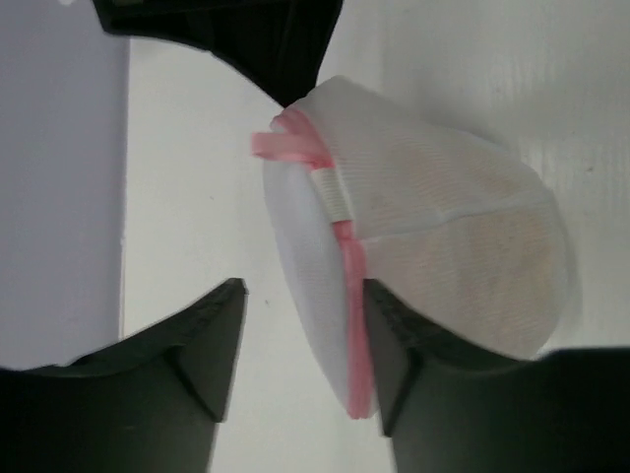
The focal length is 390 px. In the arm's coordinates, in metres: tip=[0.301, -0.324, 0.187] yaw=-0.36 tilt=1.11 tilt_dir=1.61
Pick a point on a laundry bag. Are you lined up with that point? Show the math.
Laundry bag: pixel (406, 202)
Going straight down, the gripper lands at: (304, 283)
Offset right in the image ≈ 0.032 m
Offset up in the image ≈ 0.032 m
Image right, in the arm's axes = (cos(yaw), sin(yaw)) = (cos(-0.36), sin(-0.36)) = (0.936, -0.352)
Image up, in the arm's axes = (-sin(yaw), cos(yaw)) = (0.352, 0.936)
Move = offset right * image right + offset up * image up = 0.032 * (0.936, -0.352) + 0.032 * (0.352, 0.936) = (0.041, 0.019) m
Goal = tip + move = (0.301, -0.324) + (0.041, 0.019) = (0.342, -0.305) m
Distance to move = sqrt(0.041^2 + 0.019^2) = 0.045 m
Lined up (within 0.02 m)? 0.045 >= 0.02, so no
